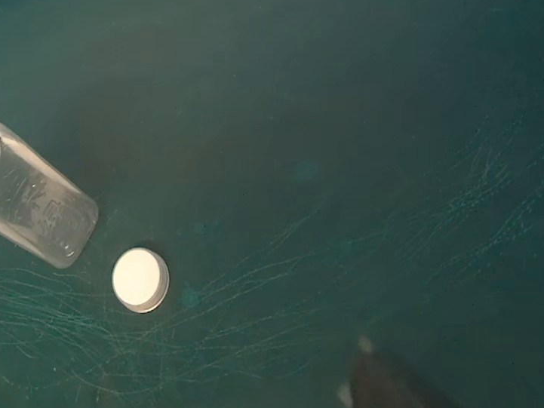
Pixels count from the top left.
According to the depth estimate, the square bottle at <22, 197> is 0.308 m from the camera.
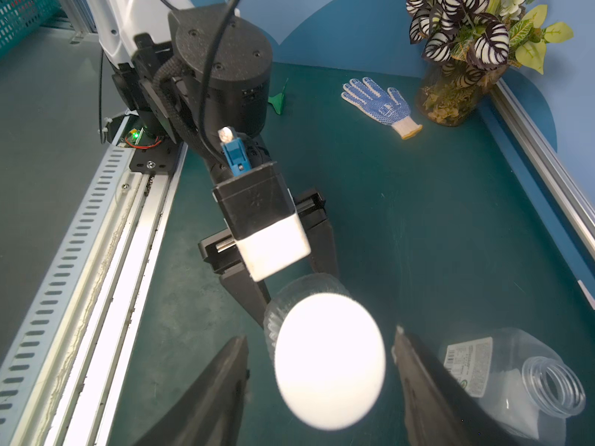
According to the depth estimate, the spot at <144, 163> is 0.460 m from the camera.
